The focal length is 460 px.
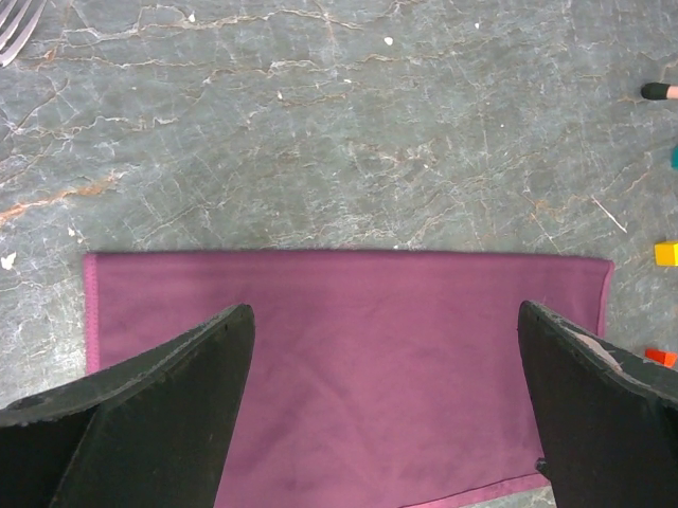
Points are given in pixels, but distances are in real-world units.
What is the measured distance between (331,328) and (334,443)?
0.318 ft

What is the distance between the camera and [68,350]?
12.72 inches

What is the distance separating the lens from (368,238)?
1.279 feet

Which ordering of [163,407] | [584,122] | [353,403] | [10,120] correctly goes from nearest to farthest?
[163,407] → [10,120] → [353,403] → [584,122]

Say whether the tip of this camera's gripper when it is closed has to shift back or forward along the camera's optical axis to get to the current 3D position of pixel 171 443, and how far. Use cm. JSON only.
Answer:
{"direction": "back", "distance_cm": 5.3}

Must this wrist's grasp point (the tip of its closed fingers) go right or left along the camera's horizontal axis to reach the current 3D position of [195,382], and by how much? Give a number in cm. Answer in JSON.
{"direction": "left", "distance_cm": 4.7}

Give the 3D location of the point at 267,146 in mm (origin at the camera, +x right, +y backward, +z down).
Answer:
(-54, -363, -83)

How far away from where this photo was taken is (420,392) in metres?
0.408

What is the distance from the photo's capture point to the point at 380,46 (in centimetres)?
39.2

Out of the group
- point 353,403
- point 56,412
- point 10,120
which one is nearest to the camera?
point 56,412

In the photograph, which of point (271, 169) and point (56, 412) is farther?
point (271, 169)

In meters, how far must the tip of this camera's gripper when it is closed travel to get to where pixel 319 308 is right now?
0.232

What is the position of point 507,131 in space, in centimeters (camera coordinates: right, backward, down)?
(16.7, -43.6, -12.1)

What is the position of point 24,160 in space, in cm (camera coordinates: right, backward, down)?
(-19.9, -31.5, -6.0)

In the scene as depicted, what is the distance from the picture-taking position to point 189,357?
0.104m

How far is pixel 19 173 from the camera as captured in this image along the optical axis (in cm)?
31.4

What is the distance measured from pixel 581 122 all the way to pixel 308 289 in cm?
34.6

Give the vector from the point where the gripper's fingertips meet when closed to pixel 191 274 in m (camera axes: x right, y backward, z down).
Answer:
(-0.121, -0.198, -0.004)

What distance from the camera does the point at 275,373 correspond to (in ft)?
1.203

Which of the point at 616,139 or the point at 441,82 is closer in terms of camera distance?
the point at 441,82

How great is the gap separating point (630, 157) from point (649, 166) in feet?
0.115

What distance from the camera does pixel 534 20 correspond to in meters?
0.446

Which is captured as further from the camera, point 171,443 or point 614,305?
point 614,305

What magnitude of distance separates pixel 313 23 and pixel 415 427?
35.6 cm

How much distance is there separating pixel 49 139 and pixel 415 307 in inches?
11.71

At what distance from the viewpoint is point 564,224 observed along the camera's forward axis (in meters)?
0.461

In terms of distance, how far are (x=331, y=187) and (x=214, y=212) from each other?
0.305 ft
